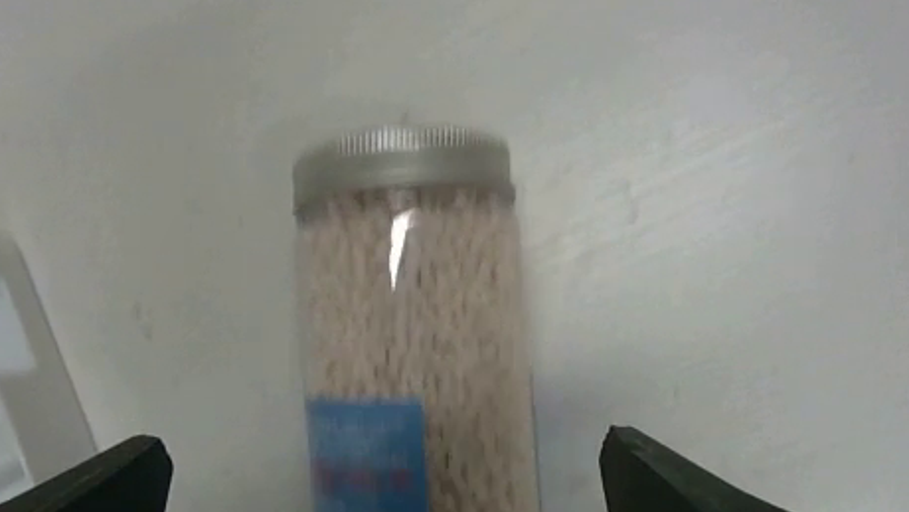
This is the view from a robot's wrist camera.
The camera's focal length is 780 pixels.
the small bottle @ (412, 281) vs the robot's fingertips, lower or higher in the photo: higher
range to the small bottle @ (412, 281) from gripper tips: 5 centimeters
